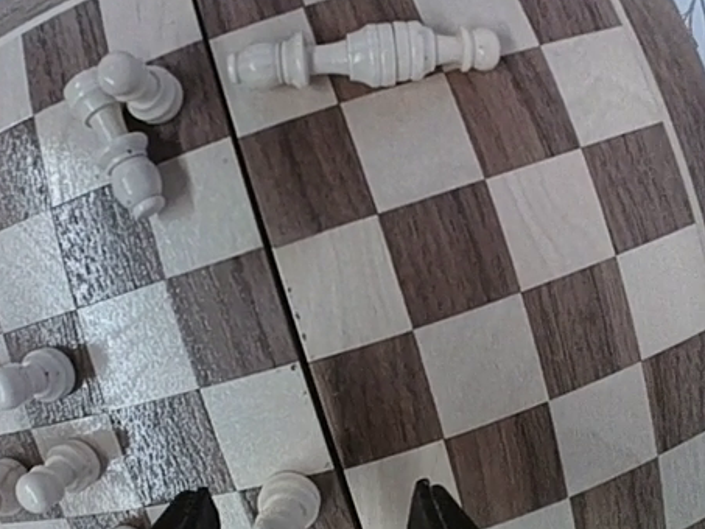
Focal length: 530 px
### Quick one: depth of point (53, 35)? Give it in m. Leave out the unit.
0.136

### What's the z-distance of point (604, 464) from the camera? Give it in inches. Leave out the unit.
5.2

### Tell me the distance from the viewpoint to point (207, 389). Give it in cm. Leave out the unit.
13.4

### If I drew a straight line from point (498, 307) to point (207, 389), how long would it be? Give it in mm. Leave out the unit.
79

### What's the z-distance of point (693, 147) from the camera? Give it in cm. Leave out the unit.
13.3

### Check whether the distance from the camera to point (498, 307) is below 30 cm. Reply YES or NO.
YES

